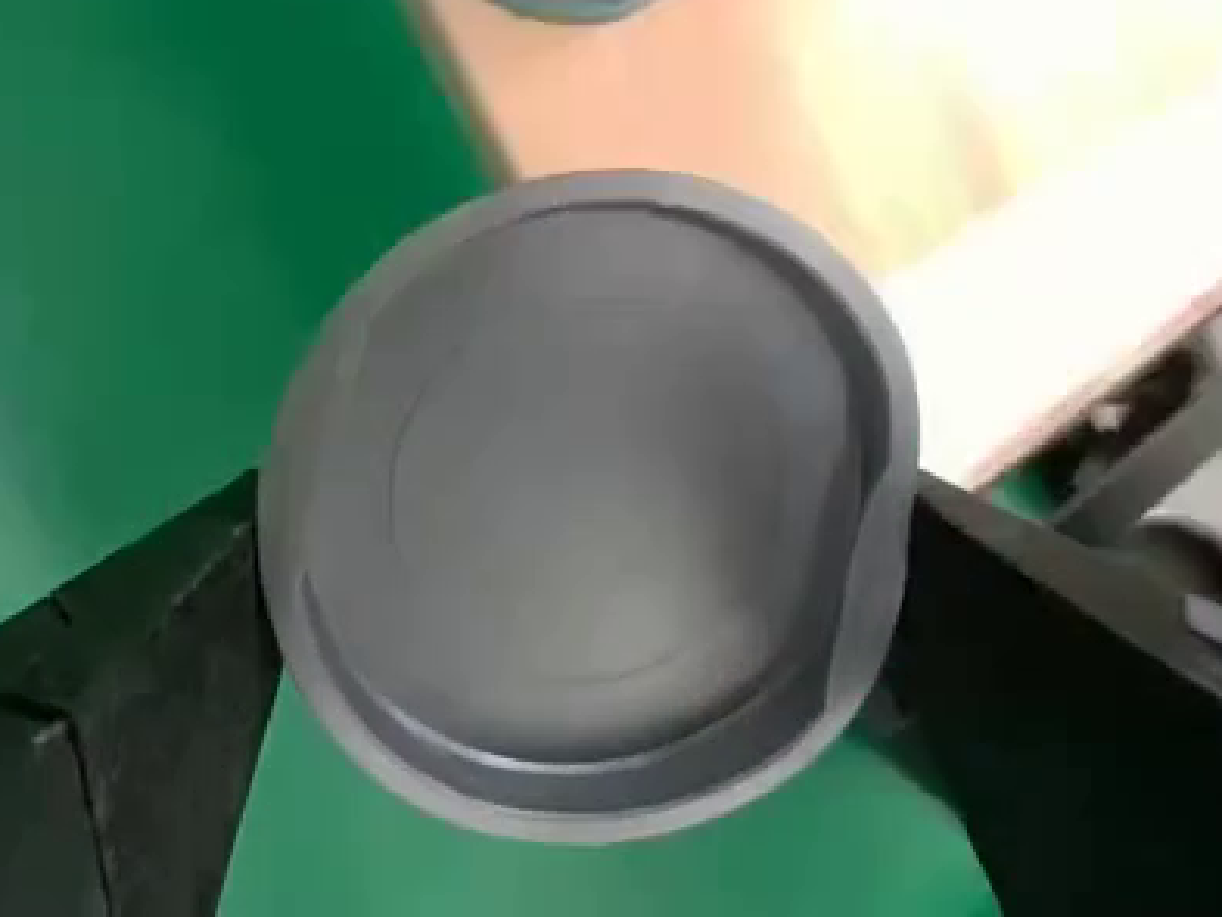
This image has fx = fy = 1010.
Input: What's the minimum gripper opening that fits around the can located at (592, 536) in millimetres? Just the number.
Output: 62
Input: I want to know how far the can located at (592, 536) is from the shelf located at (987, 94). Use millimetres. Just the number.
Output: 170
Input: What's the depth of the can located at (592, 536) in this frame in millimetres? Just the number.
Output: 106
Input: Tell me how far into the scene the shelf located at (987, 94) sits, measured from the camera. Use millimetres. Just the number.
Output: 222
